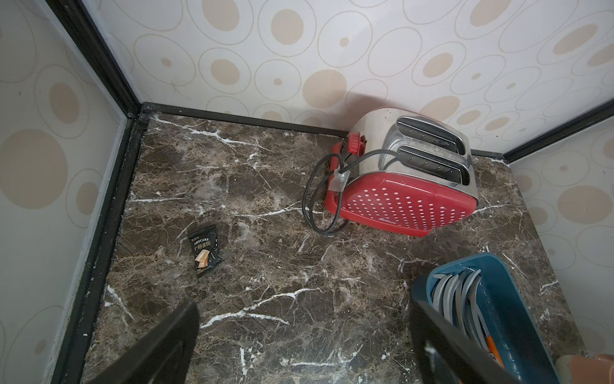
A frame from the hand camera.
Q1. Operator question: is the small black snack packet at pixel [203, 239] to the gripper's left in this view? (yes/no)
A1. yes

Q2. How far to go forward till I'm level with the small black snack packet at pixel [203, 239]?
A2. about 26.1 cm

